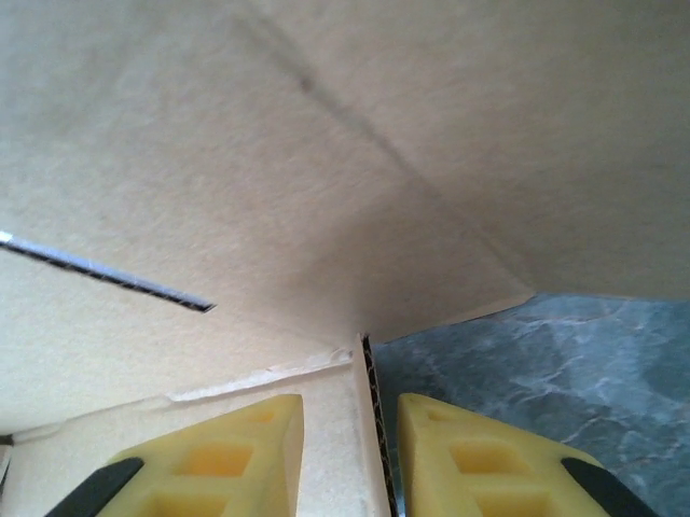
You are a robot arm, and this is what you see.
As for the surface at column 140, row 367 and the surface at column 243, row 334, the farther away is the surface at column 140, row 367.
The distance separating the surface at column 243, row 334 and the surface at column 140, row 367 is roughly 4.7 cm.
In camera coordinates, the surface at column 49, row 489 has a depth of 21.4 cm.
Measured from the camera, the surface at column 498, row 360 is 10.3 cm away.
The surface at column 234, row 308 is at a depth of 9.1 cm.
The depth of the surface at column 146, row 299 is 8.4 cm.
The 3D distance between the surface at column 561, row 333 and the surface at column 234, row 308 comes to 7.3 cm.
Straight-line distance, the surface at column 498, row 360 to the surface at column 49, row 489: 24.0 cm.
